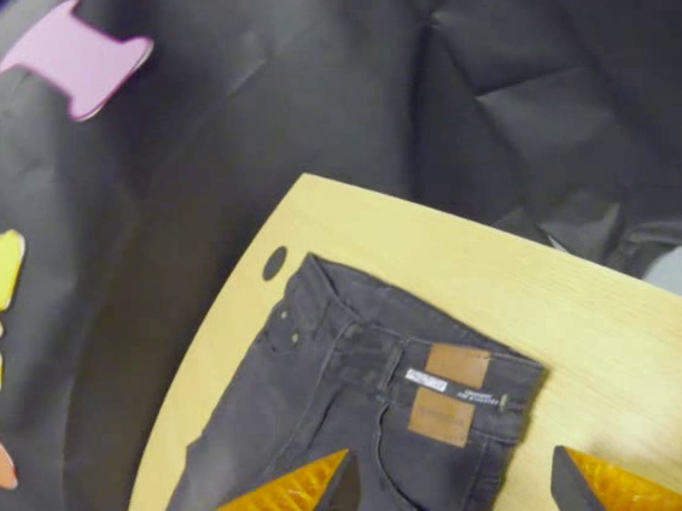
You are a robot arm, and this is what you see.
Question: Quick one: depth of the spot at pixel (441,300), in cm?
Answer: 27.6 cm

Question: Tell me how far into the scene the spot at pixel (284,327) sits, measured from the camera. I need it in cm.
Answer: 39.6 cm

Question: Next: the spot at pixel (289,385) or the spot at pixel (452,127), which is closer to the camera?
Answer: the spot at pixel (289,385)

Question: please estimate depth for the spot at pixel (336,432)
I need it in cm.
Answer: 25.1 cm

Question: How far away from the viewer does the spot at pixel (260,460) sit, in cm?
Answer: 31.1 cm

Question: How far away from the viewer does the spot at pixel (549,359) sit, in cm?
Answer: 18.7 cm

